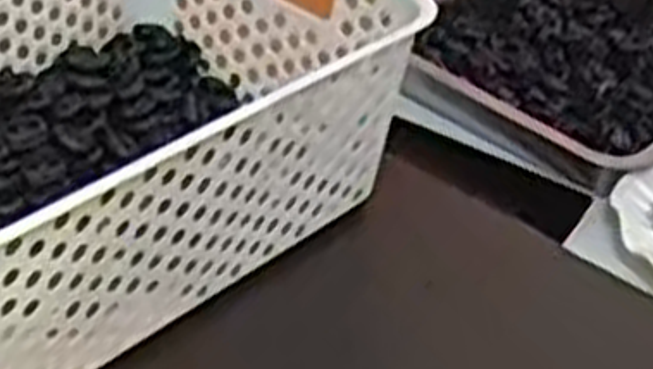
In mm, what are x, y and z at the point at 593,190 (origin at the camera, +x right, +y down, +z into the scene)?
(178, 4, 904)

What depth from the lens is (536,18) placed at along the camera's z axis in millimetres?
1100

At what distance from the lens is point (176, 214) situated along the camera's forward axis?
56.0cm

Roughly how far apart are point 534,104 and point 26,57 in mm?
418

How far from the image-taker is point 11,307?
50.2cm

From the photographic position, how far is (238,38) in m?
0.75

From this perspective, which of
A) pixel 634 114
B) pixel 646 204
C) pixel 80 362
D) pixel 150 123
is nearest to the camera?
pixel 80 362

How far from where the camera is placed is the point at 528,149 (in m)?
0.93

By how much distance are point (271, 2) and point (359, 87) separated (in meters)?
0.12

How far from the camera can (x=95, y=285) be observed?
544 millimetres

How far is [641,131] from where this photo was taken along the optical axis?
0.96 metres

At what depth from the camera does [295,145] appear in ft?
2.00

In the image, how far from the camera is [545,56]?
41.55 inches

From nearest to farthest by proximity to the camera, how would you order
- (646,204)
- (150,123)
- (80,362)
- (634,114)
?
(80,362) → (150,123) → (646,204) → (634,114)

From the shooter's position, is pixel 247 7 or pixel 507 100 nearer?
pixel 247 7

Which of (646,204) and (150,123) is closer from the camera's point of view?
(150,123)

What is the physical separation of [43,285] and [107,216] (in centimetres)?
3.5

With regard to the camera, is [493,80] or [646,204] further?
[493,80]

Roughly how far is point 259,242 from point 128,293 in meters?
0.09

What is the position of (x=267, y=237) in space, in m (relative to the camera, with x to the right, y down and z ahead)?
(-0.028, 0.025, 0.640)

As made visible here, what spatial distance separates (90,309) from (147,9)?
0.28m

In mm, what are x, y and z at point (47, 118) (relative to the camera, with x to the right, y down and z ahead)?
(-139, -33, 673)

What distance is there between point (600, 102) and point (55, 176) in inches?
18.97
